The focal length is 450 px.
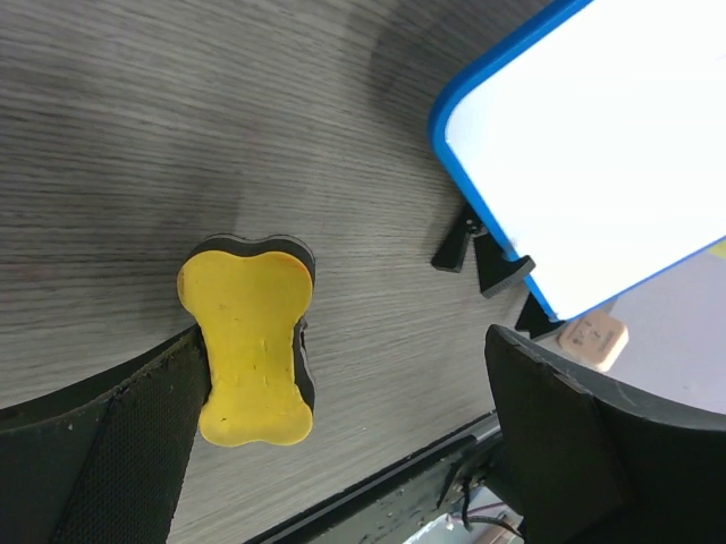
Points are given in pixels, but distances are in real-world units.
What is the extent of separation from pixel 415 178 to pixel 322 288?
0.220 feet

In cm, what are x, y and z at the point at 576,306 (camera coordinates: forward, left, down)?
(34.6, -16.6, 2.5)

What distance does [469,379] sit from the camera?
15.05 inches

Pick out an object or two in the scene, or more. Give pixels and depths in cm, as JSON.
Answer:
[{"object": "yellow bone-shaped eraser", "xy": [247, 346], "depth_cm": 13.2}]

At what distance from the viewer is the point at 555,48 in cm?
13.6

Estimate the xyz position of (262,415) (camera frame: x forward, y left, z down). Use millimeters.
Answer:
(144, 33, 46)

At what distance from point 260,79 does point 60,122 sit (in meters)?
0.056

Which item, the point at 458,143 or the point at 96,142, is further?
the point at 458,143

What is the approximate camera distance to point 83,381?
0.302 ft

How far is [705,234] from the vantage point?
0.319 metres

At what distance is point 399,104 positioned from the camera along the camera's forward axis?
7.09 inches

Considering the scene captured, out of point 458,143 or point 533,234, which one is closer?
point 458,143

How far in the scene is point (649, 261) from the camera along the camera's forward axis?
12.82 inches

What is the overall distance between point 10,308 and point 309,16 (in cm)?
11.9

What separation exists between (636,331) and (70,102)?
77.2 centimetres

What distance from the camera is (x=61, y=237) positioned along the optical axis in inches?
4.65

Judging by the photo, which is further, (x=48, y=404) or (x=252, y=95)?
(x=252, y=95)

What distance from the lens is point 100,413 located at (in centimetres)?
8.0
